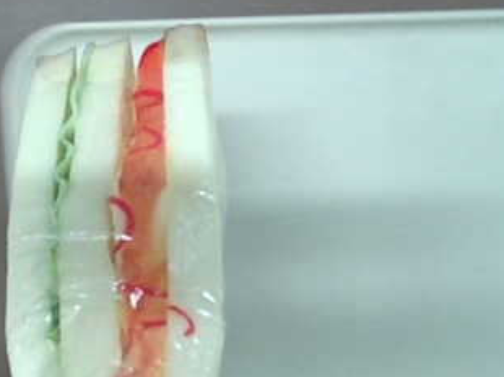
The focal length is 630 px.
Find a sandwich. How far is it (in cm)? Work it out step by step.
Pixel: (114, 311)
Edge pixels: (7, 313), (223, 313)
Size in pixels = 223 - 7 = 216 px
Physical size ≈ 4.9 cm
Depth = focal length × physical size / size in pixels = 630 × 4.9 / 216 = 14.3 cm
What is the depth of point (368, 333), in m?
0.33
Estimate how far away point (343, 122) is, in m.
0.31
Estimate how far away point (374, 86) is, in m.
0.30
